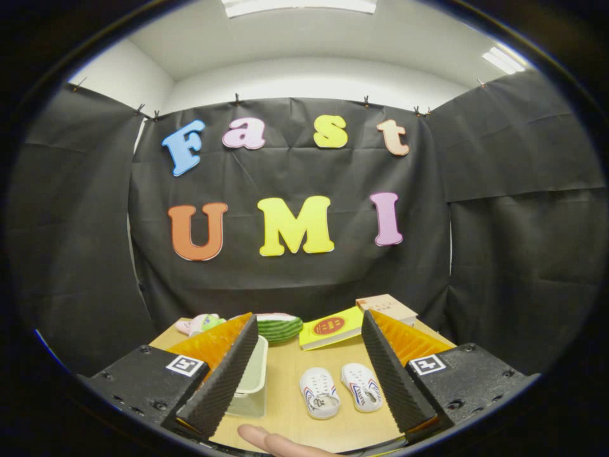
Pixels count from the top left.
* **the yellow book near <332, 327> to the point at <161, 158> dist:** 1298 mm
* **additional distance the point at <165, 196> beyond the yellow book near <332, 327>:** 202 mm
* **depth to the point at <411, 289>:** 976 mm
* **Distance (the point at <455, 166>, the point at <249, 115>):** 1202 mm
* **depth at the point at <368, 176>:** 979 mm
* **3D dist the point at <165, 196> to the point at <294, 211>:** 707 mm
* **range the point at <368, 176> to the point at <411, 289>:** 746 mm
* **camera-to-point at <294, 211> distance:** 959 mm
